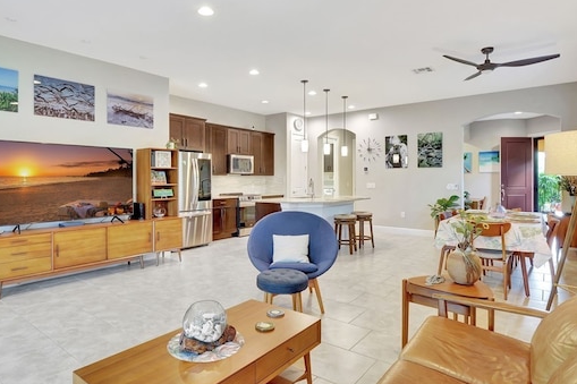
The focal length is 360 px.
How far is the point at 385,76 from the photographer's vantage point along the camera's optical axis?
589 centimetres

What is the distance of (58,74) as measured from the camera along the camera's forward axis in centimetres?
442

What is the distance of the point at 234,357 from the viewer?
66.2 inches

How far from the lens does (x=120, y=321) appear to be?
3148mm

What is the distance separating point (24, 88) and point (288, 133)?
5.76 m

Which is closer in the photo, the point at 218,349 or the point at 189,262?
the point at 218,349

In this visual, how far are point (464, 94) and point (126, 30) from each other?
640 centimetres

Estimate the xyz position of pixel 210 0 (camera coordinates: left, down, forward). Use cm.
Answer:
(74, -181, 327)

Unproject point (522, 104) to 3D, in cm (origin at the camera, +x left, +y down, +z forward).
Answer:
(-437, -165, 694)

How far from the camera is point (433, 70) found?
560 centimetres

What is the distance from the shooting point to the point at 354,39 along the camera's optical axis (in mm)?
4261

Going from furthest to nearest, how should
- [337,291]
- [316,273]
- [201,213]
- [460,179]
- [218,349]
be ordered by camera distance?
[460,179] > [201,213] > [337,291] > [316,273] > [218,349]

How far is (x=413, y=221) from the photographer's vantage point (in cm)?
822

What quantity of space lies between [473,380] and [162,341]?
4.79 feet

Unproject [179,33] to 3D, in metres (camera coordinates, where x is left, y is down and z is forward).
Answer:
(1.26, -1.84, 3.98)

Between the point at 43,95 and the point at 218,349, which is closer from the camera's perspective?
the point at 218,349

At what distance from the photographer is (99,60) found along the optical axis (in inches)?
190

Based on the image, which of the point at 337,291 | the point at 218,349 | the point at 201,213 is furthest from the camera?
the point at 201,213

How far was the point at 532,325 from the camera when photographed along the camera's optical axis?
319 centimetres

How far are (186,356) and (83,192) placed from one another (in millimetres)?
3785

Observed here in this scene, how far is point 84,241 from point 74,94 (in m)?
1.99

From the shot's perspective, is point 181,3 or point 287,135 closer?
point 181,3

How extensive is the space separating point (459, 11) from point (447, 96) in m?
4.23
